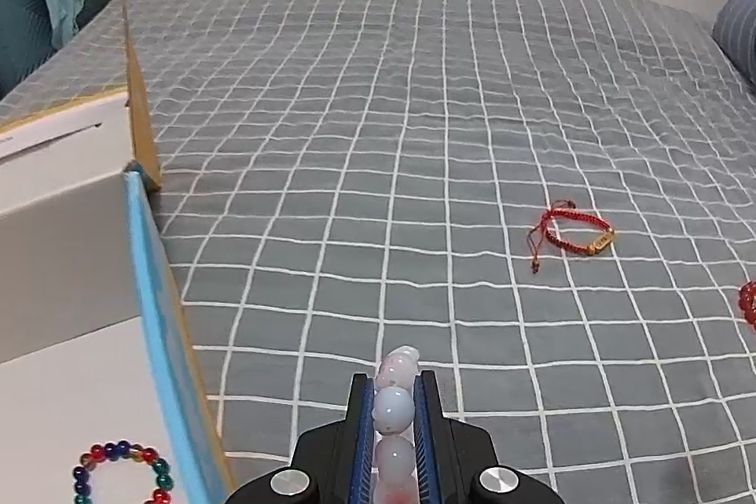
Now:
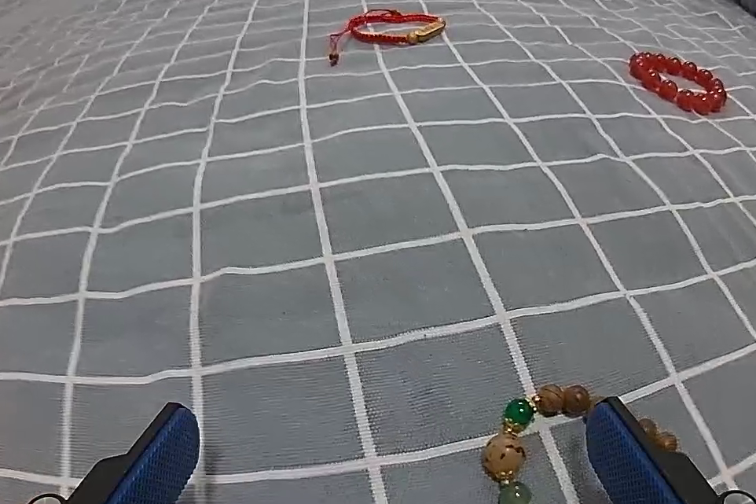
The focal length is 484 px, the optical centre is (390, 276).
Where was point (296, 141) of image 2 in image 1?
[521, 363]
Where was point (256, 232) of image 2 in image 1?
[505, 443]
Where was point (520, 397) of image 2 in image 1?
out of view
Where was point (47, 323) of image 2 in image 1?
hidden
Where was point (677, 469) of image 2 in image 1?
on the gripper
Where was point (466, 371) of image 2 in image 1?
out of view
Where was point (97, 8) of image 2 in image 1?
[270, 85]
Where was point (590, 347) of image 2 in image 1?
out of view
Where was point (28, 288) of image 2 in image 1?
hidden
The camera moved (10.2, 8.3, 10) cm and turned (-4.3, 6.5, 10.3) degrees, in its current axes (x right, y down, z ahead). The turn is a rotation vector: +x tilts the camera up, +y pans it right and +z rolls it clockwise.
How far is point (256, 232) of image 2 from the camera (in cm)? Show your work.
Match in image 1: (505, 443)
Lens distortion: too large to triangulate
Depth by eye: about 17.8 cm
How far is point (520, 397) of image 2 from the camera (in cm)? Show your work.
Match in image 1: out of view, so can't triangulate
Depth by eye: about 13.5 cm
